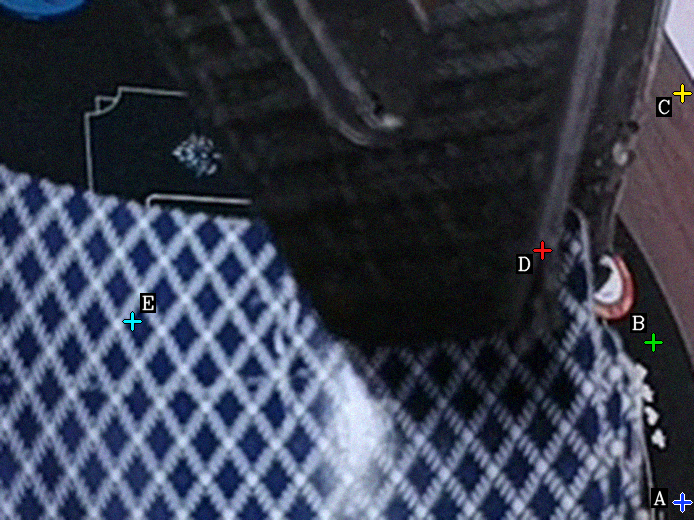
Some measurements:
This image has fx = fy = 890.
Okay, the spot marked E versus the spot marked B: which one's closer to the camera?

the spot marked E

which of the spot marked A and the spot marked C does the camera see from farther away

the spot marked C

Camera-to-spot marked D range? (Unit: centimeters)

6.2cm

